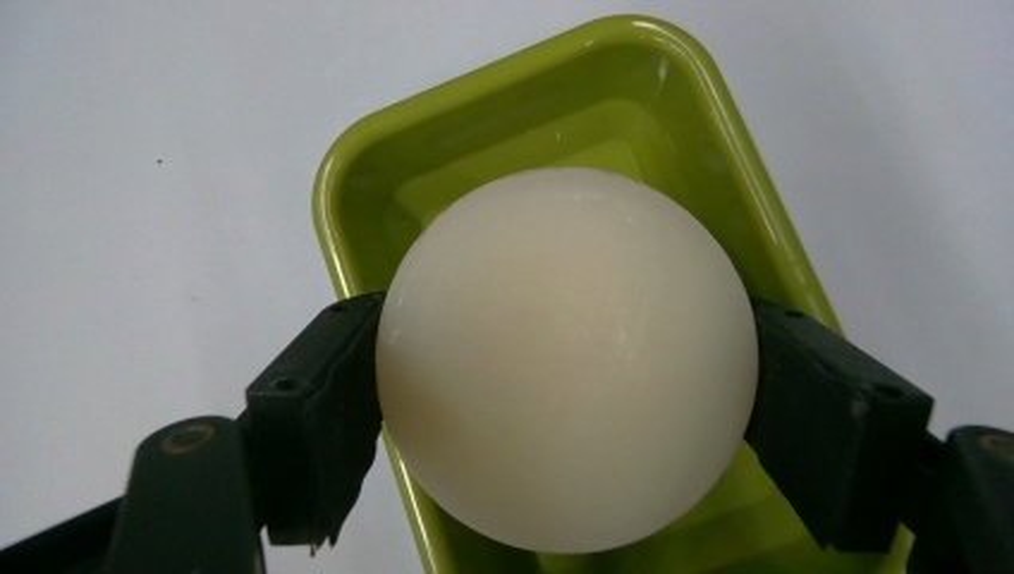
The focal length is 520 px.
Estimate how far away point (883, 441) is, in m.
0.062
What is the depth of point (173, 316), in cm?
15.6
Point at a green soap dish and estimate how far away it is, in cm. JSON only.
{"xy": [606, 101], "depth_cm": 12.5}
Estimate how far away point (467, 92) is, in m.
0.112
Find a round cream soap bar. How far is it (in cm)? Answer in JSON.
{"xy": [567, 338], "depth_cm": 6.7}
